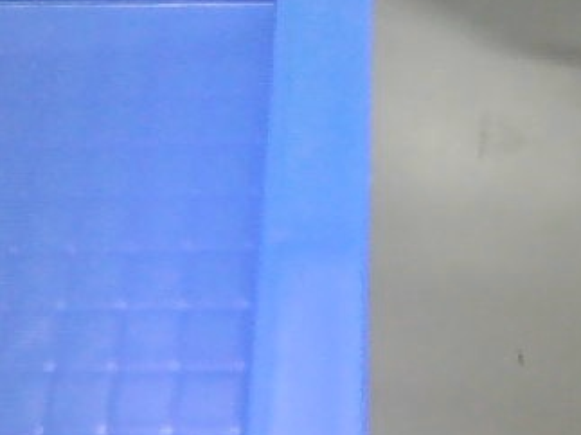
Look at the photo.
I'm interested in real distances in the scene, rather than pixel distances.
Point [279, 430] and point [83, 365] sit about 5.9 inches from each other.
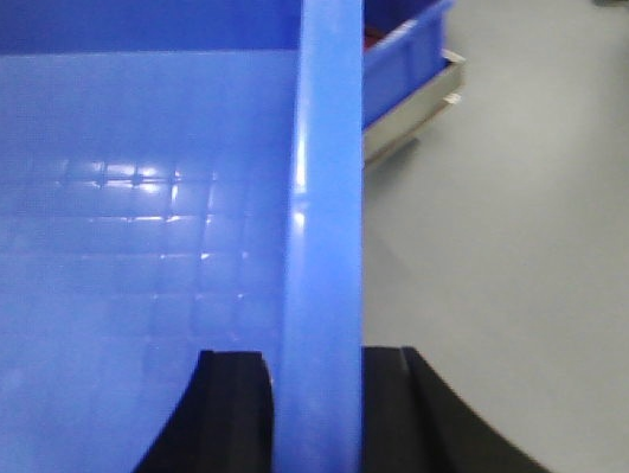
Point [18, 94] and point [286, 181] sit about 6.6 inches from each other.
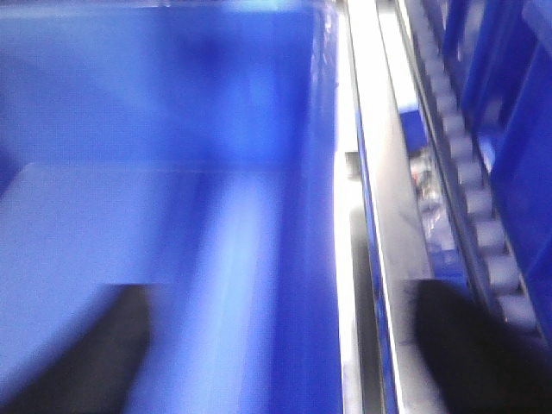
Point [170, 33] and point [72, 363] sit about 11.2 inches from each other.
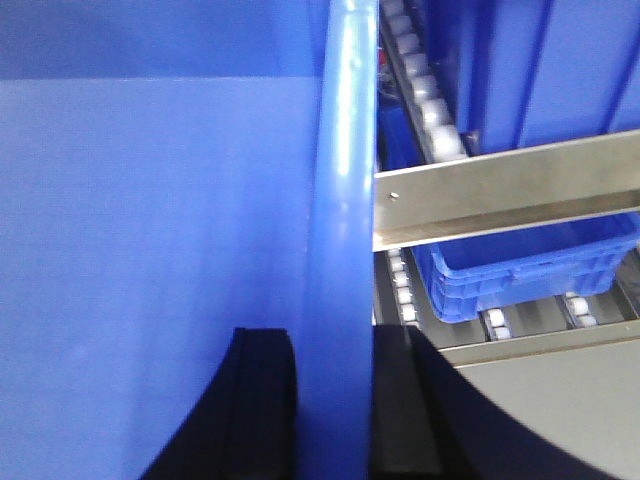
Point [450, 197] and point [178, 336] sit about 10.4 inches from each other.
